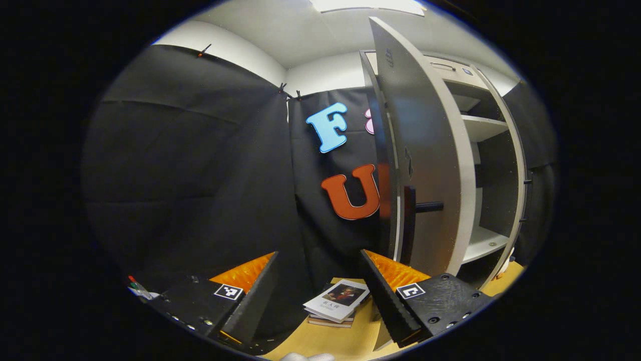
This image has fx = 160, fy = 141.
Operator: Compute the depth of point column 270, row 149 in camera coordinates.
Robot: About 0.803 m.
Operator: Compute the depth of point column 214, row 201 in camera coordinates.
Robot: About 0.508 m.
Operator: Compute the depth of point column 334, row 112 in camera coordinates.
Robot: About 0.917 m.
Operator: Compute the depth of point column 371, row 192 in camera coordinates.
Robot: About 0.863 m.
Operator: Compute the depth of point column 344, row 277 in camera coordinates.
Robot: About 0.937 m.
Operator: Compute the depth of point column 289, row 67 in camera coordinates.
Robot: About 1.519 m.
